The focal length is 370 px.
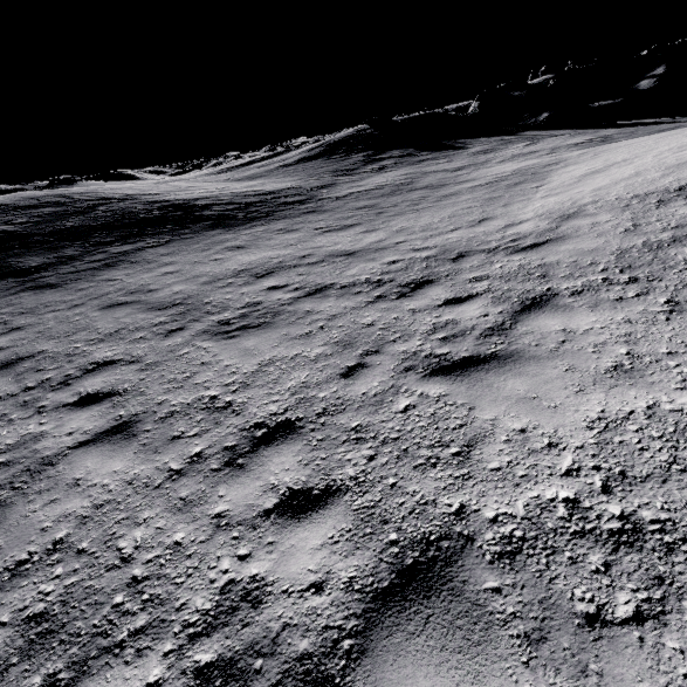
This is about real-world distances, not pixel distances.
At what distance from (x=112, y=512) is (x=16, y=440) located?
2.53 meters

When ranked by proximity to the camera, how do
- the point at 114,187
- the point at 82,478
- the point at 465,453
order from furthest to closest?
the point at 114,187
the point at 82,478
the point at 465,453

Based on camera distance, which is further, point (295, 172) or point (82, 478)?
point (295, 172)

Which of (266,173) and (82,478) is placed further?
(266,173)

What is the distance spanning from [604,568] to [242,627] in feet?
7.61

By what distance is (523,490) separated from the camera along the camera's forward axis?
2.84 m

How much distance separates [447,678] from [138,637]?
206 cm

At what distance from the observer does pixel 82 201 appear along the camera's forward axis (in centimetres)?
2058

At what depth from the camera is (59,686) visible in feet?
8.17

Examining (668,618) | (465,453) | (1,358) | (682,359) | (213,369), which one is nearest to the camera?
(668,618)

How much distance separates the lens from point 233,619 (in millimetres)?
2602

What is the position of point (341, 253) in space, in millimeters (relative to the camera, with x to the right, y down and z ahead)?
(-57, -2371, 9737)

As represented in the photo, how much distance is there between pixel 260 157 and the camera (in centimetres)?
4668

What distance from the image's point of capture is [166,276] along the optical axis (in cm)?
1034

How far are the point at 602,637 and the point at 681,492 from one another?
3.90 feet

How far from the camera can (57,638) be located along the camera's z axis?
2.75 meters

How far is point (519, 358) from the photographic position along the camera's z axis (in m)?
4.29

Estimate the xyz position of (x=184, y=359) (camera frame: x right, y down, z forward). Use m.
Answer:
(-2.59, 0.26, 6.17)

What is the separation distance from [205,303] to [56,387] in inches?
121

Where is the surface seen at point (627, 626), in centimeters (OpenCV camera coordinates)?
(153, 152, 203)

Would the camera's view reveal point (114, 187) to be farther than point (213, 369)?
Yes

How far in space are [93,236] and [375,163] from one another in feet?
55.1

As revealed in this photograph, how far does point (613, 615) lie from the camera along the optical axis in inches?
82.2
